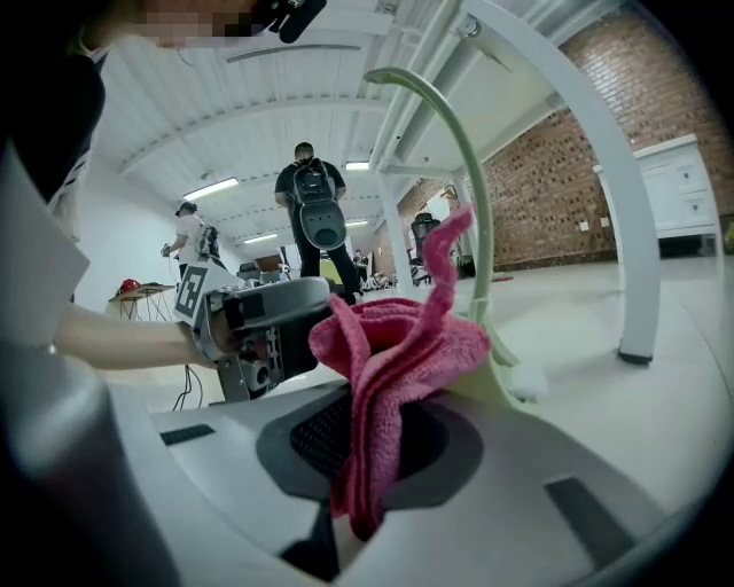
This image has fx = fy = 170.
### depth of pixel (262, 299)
0.4 feet.

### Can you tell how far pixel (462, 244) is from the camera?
The depth is 7.4 feet.

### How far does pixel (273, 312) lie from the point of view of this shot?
Somewhere near 0.4 feet.

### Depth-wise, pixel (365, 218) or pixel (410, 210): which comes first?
Pixel (410, 210) is nearer.

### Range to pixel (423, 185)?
Roughly 11.5 feet from the viewpoint.

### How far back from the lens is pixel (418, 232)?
Somewhere near 8.5 feet.

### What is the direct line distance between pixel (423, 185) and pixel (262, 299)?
approx 14.4 feet

